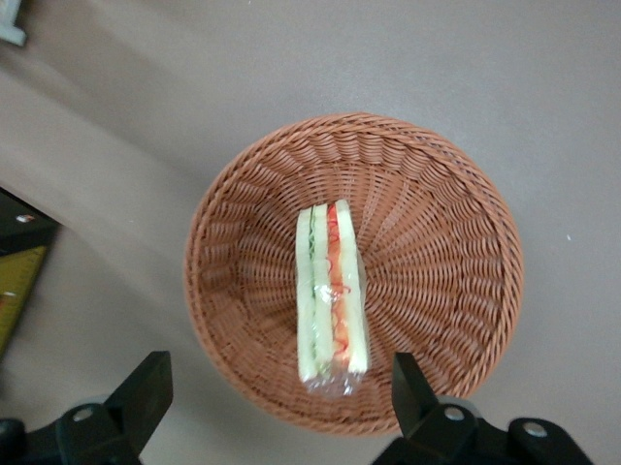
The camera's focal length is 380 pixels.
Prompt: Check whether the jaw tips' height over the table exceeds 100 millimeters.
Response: Yes

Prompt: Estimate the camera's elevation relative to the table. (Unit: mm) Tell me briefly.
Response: The camera is at 367 millimeters.

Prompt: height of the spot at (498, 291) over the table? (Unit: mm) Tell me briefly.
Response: Its height is 49 millimeters.

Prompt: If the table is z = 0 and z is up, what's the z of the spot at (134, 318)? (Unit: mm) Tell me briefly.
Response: Its height is 0 millimeters.

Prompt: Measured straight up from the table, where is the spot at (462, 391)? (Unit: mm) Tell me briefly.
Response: Its height is 54 millimeters.

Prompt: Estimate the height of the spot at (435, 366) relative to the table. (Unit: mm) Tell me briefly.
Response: It's 31 millimeters up.

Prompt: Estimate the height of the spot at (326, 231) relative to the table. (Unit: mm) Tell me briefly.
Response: It's 54 millimeters up.

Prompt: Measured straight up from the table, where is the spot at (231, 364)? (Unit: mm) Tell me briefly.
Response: It's 49 millimeters up.

